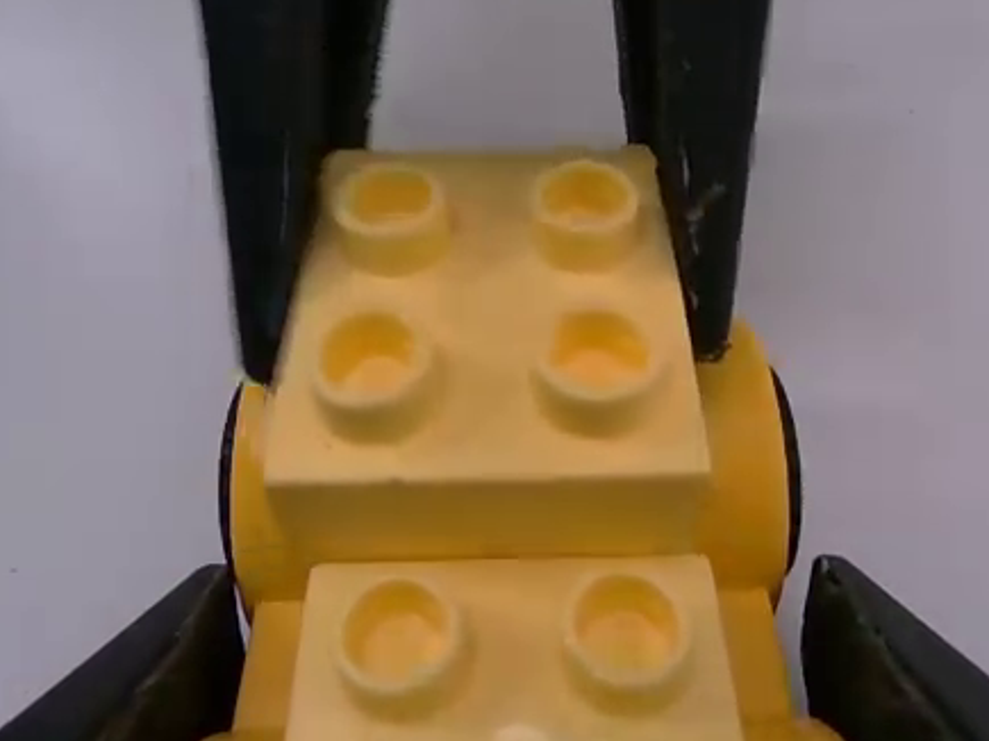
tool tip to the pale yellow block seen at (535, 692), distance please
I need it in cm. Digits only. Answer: 3.3
